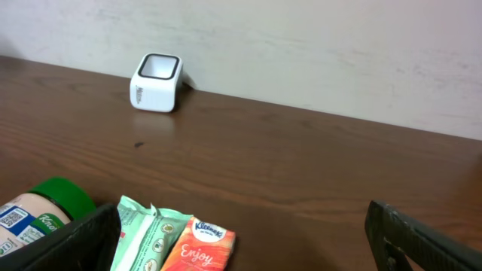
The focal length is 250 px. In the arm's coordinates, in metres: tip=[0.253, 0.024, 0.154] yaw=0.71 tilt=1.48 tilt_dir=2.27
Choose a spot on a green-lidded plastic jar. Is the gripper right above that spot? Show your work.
Green-lidded plastic jar: pixel (56, 202)
Where the gripper would land: below the picture
Offset right in the picture ≈ -0.152 m
Offset up in the picture ≈ 0.088 m
Picture right, in the arm's axes = (cos(yaw), sin(yaw)) = (cos(0.71), sin(0.71)) = (0.758, 0.652)
Picture up, in the arm's axes = (-sin(yaw), cos(yaw)) = (-0.652, 0.758)
Move = offset right * picture right + offset up * picture up = -0.152 * (0.758, 0.652) + 0.088 * (-0.652, 0.758) = (-0.173, -0.032) m
New position = tip + move = (0.253, 0.024) + (-0.173, -0.032) = (0.080, -0.008) m
Distance to move = sqrt((-0.173)^2 + (-0.032)^2) = 0.176 m
Lined up (within 0.02 m)? 0.176 >= 0.02, so no
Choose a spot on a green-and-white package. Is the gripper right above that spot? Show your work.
Green-and-white package: pixel (153, 226)
Where the gripper would land: below the picture
Offset right in the picture ≈ -0.070 m
Offset up in the picture ≈ 0.095 m
Picture right, in the arm's axes = (cos(yaw), sin(yaw)) = (cos(0.71), sin(0.71)) = (0.758, 0.652)
Picture up, in the arm's axes = (-sin(yaw), cos(yaw)) = (-0.652, 0.758)
Move = offset right * picture right + offset up * picture up = -0.070 * (0.758, 0.652) + 0.095 * (-0.652, 0.758) = (-0.115, 0.026) m
New position = tip + move = (0.253, 0.024) + (-0.115, 0.026) = (0.138, 0.050) m
Distance to move = sqrt((-0.115)^2 + 0.026^2) = 0.118 m
Lined up (within 0.02 m)? 0.118 >= 0.02, so no
